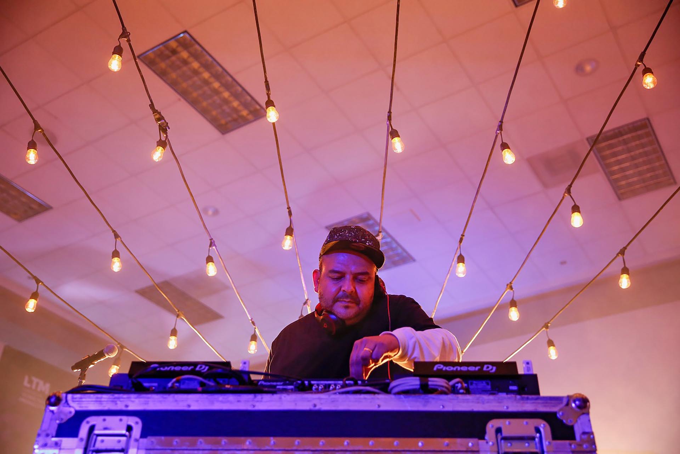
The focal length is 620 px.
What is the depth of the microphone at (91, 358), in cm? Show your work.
Edge pixels: (71, 370), (117, 347)
Real size parallel to the image plane ≈ 23.5 cm
Size in pixels = sqrt((117 - 71)^2 + (370 - 347)^2) = 51 px
Distance = focal length * real size / size in pixels = 620 * 23.5 / 51 = 285.7 cm
